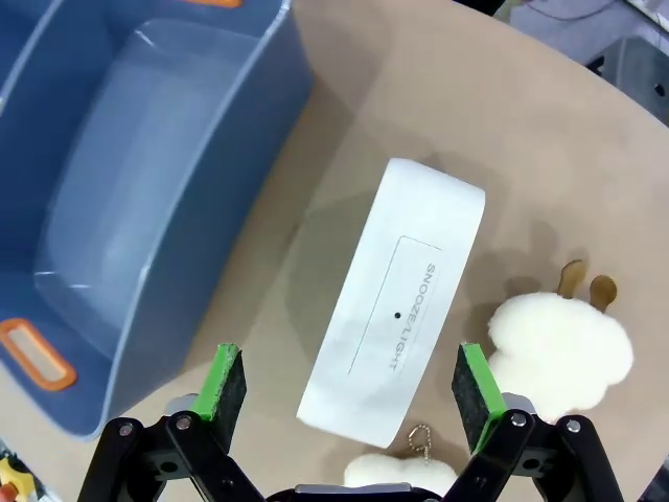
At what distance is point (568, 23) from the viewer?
2.971 feet

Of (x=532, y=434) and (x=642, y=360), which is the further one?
(x=642, y=360)

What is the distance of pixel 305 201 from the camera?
0.24 m

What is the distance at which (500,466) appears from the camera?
0.07m

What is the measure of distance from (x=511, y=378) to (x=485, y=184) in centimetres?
11.6

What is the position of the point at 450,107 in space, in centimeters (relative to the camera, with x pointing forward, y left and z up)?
(22.2, -7.4, 9.7)

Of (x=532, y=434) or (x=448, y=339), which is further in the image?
(x=448, y=339)

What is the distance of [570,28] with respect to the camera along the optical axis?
2.968 ft

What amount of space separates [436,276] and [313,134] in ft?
0.43

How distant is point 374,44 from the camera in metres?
0.23

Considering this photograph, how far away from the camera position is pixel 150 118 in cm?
24.8

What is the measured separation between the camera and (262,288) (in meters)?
0.24

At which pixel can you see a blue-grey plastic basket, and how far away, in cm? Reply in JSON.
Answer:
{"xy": [124, 208], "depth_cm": 25.1}

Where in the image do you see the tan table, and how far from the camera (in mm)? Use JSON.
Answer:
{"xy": [346, 124], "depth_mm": 233}

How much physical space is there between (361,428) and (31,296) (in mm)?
289

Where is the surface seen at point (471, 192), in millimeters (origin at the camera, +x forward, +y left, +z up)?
(156, -60, 29)

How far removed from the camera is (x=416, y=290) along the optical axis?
0.515 ft

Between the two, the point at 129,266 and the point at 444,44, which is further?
the point at 129,266

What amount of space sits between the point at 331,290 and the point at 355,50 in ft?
0.53
